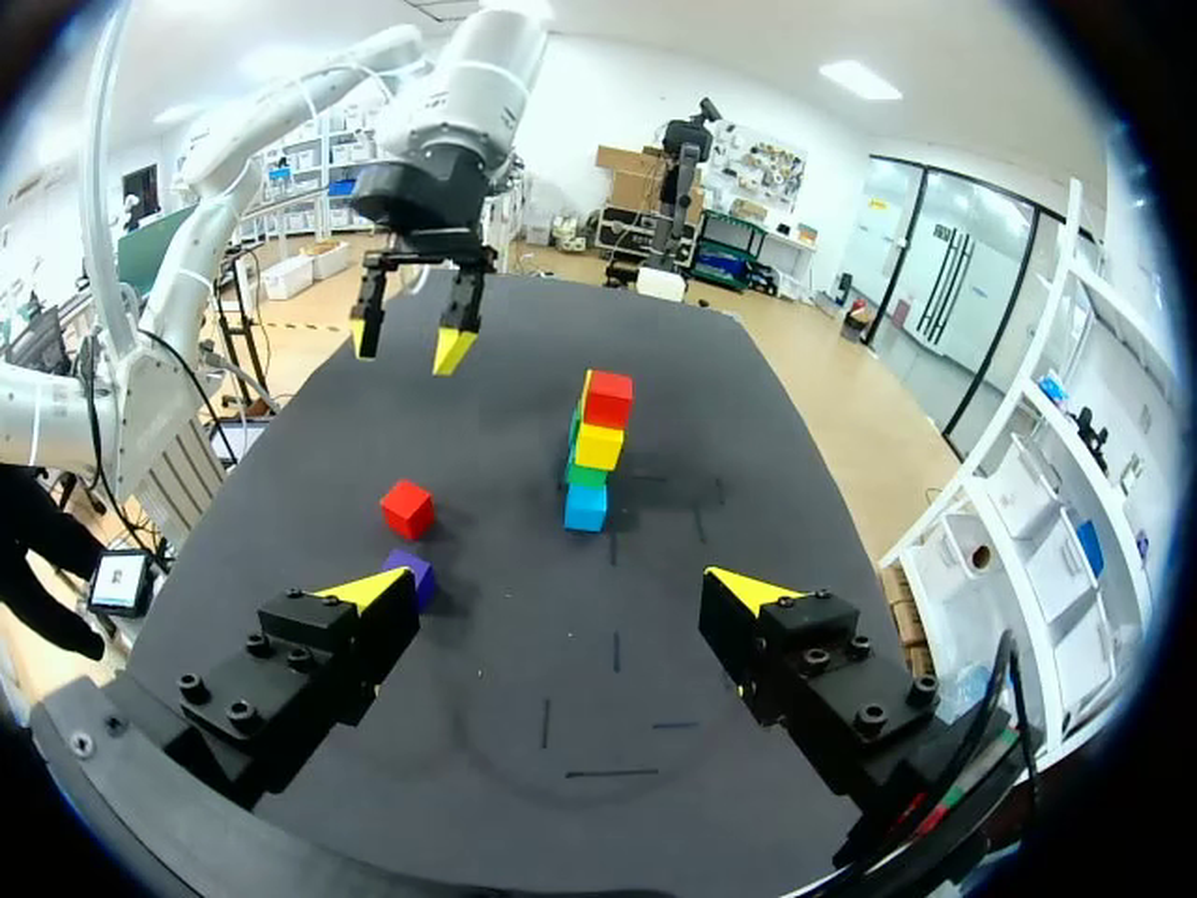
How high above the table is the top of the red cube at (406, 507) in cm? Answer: About 3.1 centimeters.
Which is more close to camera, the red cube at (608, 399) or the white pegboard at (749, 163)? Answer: The red cube.
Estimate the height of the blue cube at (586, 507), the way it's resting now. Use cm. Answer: About 3.1 centimeters.
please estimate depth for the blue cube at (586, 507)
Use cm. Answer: About 30.7 centimeters.
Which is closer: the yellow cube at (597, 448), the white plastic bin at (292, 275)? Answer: The yellow cube.
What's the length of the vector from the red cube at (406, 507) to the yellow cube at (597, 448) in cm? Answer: About 15.0 centimeters.
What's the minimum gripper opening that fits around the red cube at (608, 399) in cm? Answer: About 3.4 centimeters.
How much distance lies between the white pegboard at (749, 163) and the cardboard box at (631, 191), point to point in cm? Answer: About 157.7 centimeters.
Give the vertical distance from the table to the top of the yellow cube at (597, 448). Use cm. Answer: About 8.7 centimeters.
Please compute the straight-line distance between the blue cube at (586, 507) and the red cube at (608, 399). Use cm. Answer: About 8.9 centimeters.
